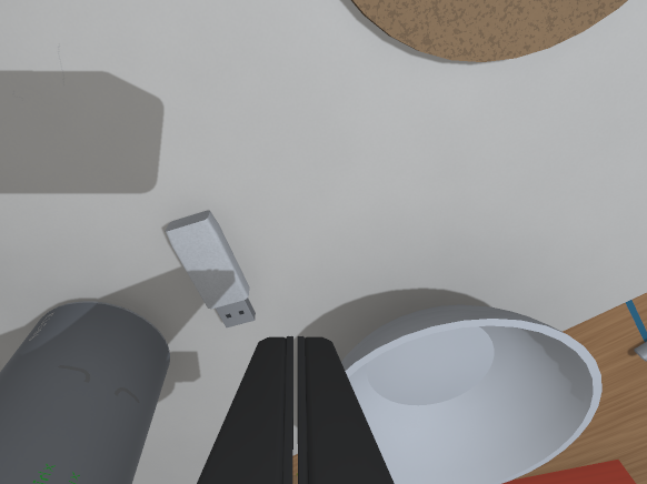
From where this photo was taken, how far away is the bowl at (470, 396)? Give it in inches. 7.4in
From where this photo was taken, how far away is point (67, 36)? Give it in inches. 4.0in
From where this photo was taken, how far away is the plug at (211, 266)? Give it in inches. 5.3in
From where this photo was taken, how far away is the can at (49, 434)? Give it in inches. 4.0in
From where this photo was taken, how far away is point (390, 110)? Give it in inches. 4.7in
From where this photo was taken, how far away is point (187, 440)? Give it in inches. 7.8in
